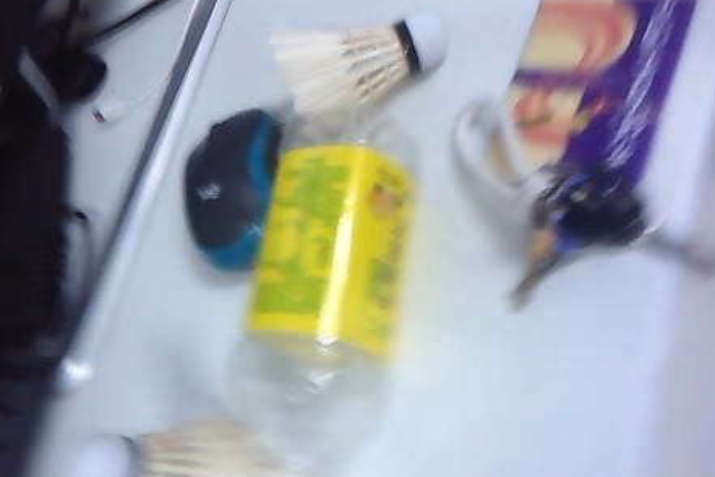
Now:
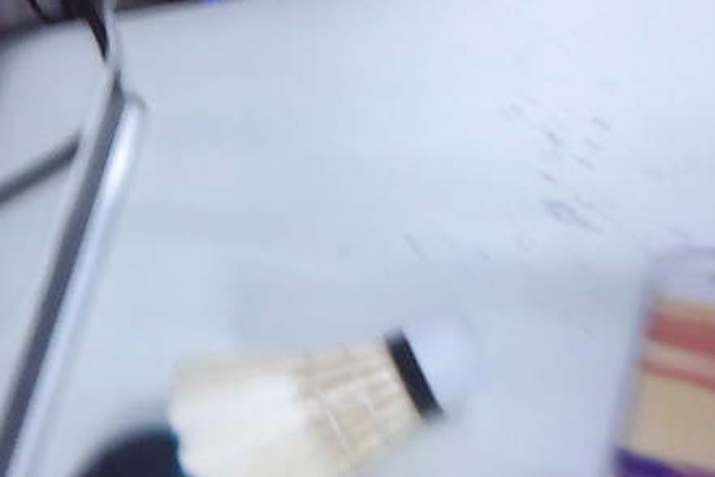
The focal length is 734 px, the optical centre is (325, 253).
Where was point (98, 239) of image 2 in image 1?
[216, 24]
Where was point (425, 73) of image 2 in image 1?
out of view
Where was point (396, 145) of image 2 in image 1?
out of view
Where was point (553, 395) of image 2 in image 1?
[486, 56]
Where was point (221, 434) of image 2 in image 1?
[298, 52]
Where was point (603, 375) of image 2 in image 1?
[515, 41]
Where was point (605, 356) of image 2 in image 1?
[517, 31]
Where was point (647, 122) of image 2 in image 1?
out of view
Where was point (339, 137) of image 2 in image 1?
out of view
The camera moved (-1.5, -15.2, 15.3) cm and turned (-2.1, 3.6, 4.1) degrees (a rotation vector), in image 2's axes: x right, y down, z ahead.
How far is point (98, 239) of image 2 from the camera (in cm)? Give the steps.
In image 1: (216, 24)
Lens distortion: small
With the camera's turn undone = (216, 24) rotated by (2.1, -3.6, -4.1) degrees = (149, 1)
Shift in y = 1 − 239 = -238 px
Pixels from centre = 1 − 253 = -252 px
Depth = (focal length × move down − pixels from centre × move ahead) ÷ shift = (734 × (-15.2) − (-252) × 15.3) ÷ (-238) = (-11156.8 − (-3855.6)) ÷ (-238) = -7301.2 ÷ (-238) = 30.7 cm
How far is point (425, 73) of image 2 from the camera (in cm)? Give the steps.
In image 1: out of view, so can't triangulate
Estimated depth ≈ 25.6 cm
